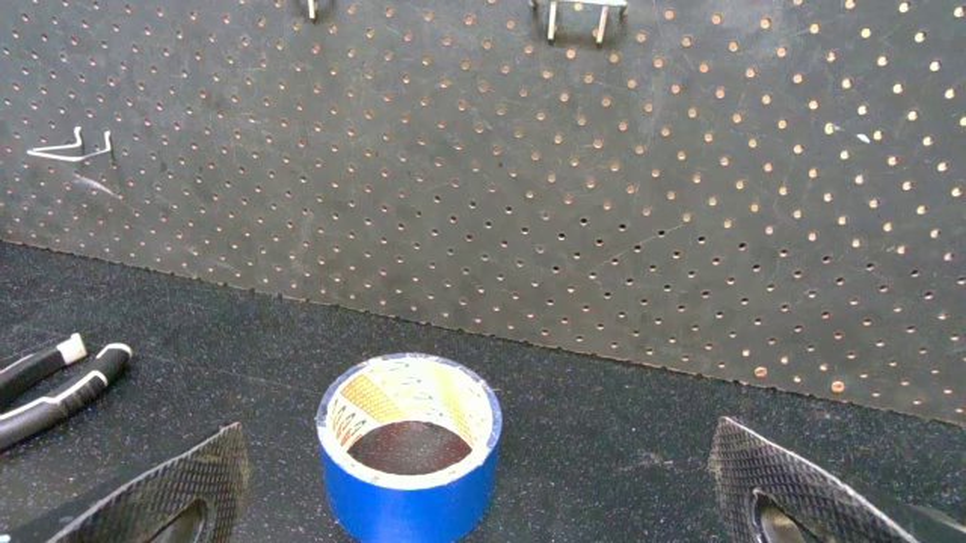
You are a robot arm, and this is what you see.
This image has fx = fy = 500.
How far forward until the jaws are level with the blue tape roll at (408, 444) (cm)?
13.3 centimetres
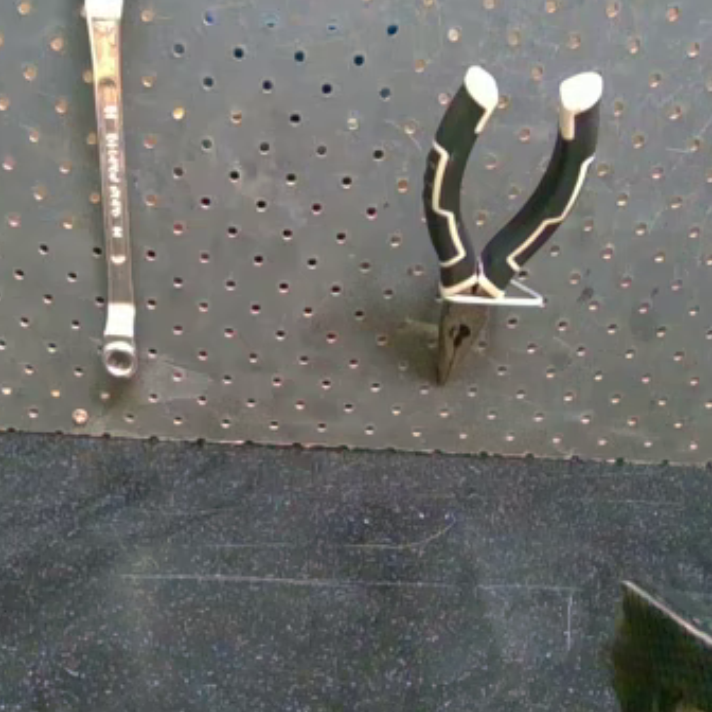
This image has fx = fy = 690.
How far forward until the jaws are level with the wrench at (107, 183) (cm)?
24.6 centimetres
